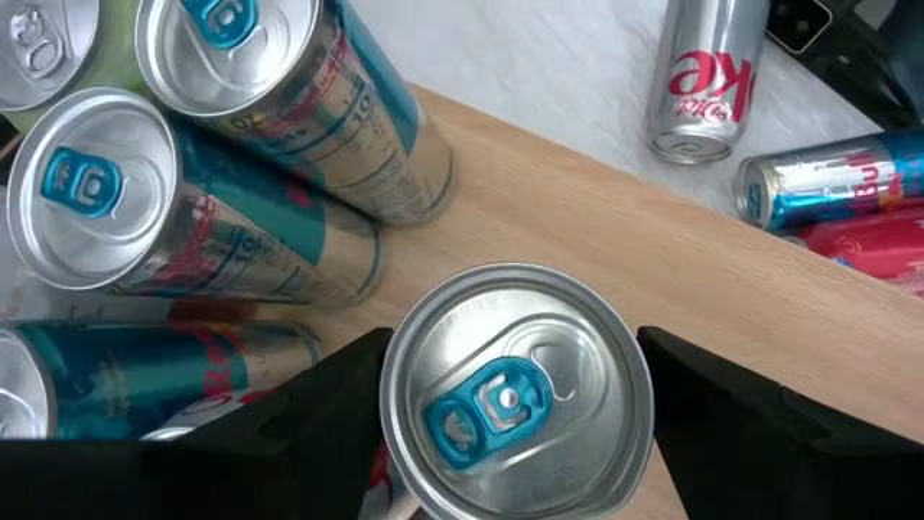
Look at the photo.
If someone said the blue-tabbed can at (845, 179) is to the right of the silver can at (517, 397) in this photo, would they be wrong? Return JSON.
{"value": "no"}
If this photo were flipped top-to-bottom, would the silver can at (517, 397) be to the right or left of the blue-tabbed can at (845, 179)? Return JSON.
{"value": "left"}
First claim: the blue-tabbed can at (845, 179) is nearer the camera than the silver can at (517, 397). Second claim: the silver can at (517, 397) is nearer the camera than the blue-tabbed can at (845, 179). Which is false, the second claim or the first claim? Return JSON.
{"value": "the first claim"}
If you convert top-origin pixel y to y-up coordinates using y' = height - y, which has the smaller y', the silver can at (517, 397) or the blue-tabbed can at (845, 179)? Return JSON.
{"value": "the silver can"}
If the only one of the red cola can at (874, 243) and the silver can at (517, 397) left unmoved is the one nearest the lens, is the silver can at (517, 397) left unmoved? Return JSON.
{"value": "yes"}
